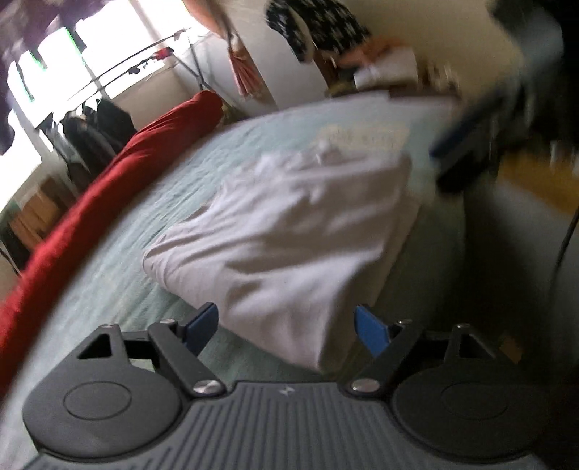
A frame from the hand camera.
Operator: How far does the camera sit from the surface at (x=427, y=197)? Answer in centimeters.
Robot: Approximately 23.4 cm.
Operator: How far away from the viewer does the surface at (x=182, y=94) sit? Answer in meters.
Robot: Somewhere near 2.252 m.
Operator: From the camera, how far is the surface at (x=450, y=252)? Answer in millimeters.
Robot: It's 202 mm away.
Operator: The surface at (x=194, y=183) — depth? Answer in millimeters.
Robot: The camera is 554 mm from the surface at (x=194, y=183).
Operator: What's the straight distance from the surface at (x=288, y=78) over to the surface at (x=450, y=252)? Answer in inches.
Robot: Best guess: 68.4 in.
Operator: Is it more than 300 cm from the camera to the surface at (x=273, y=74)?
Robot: No
